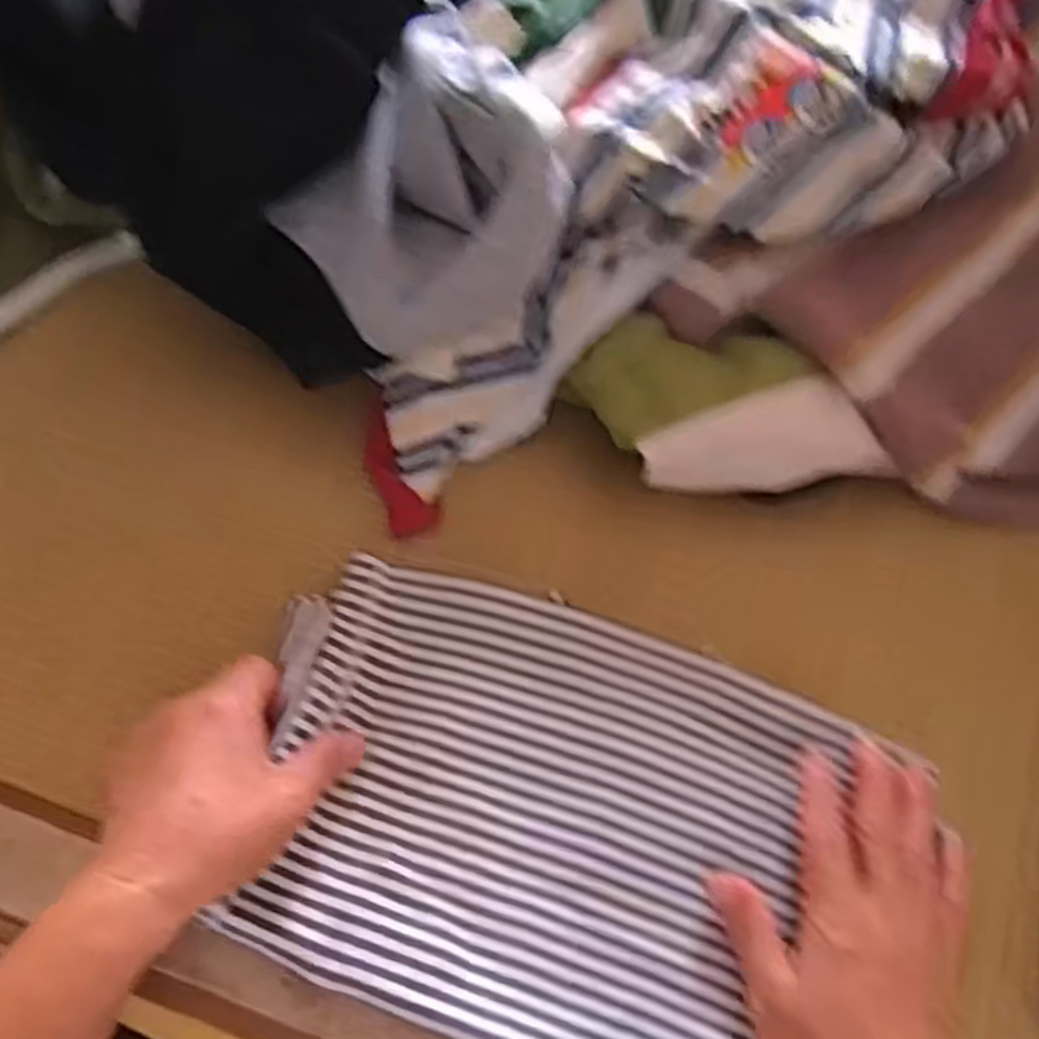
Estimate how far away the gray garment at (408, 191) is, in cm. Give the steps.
Endpoints: (540, 92), (359, 337)
Physical size ≈ 15.5 cm
Apparent size = √((540 - 359)² + (337 - 92)²) = 305 px
Focal length ≈ 920 px
Depth = focal length × physical size / apparent size = 920 × 15.5 / 305 = 46.8 cm
